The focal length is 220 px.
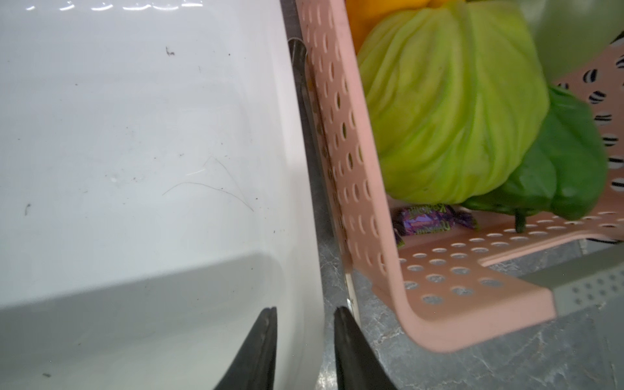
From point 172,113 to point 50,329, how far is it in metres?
0.14

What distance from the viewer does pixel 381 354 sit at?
0.517 feet

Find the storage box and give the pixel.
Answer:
[290, 189]

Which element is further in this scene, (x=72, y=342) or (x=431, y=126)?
(x=72, y=342)

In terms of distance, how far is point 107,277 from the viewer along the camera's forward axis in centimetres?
13.4

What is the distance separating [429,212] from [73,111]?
24.5 centimetres

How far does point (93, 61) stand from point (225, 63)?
8.3 cm

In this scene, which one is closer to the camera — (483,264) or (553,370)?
(483,264)

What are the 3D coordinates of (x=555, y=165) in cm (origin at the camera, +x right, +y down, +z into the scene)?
(14.2, -1.5, 12.3)

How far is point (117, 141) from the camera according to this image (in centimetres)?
14.0

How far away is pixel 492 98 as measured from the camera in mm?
87

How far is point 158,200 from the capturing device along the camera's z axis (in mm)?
141

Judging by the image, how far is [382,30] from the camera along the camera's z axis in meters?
0.11

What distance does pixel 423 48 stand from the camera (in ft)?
0.29

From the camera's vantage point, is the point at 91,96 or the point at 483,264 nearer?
the point at 483,264

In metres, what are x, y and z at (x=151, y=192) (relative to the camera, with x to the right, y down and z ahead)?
(-0.099, -0.001, 0.141)

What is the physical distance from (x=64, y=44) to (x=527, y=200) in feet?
0.99

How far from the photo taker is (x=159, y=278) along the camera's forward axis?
5.43 inches
